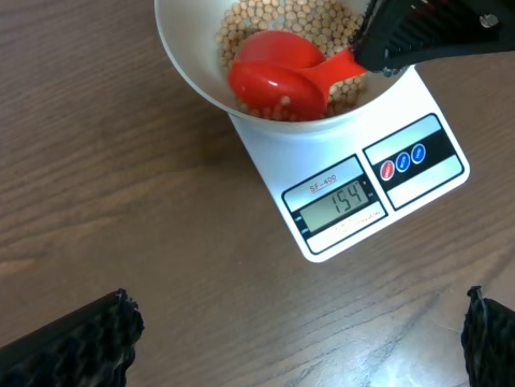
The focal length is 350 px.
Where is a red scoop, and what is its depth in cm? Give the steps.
Location: (281, 73)
Opposite edges: (287, 107), (305, 40)
Apparent size = sqrt((305 - 287)^2 + (107 - 40)^2) = 69 px
Actual size: about 3.9 cm
Distance = focal length * actual size / apparent size = 350 * 3.9 / 69 = 19.8 cm
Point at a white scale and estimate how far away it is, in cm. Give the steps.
Location: (350, 177)
Opposite edges: (270, 192), (435, 104)
Apparent size = sqrt((435 - 270)^2 + (192 - 104)^2) = 187 px
Actual size: about 15.0 cm
Distance = focal length * actual size / apparent size = 350 * 15.0 / 187 = 28.1 cm
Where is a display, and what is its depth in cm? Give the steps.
Location: (348, 199)
Opposite edges: (305, 221), (363, 191)
Apparent size = sqrt((363 - 305)^2 + (221 - 191)^2) = 65 px
Actual size: about 5.1 cm
Distance = focal length * actual size / apparent size = 350 * 5.1 / 65 = 27.5 cm
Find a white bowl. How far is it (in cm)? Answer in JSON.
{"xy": [188, 17], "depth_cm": 22.2}
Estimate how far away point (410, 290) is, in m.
0.278
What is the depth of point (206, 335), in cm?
27.3
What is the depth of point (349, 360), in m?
0.270
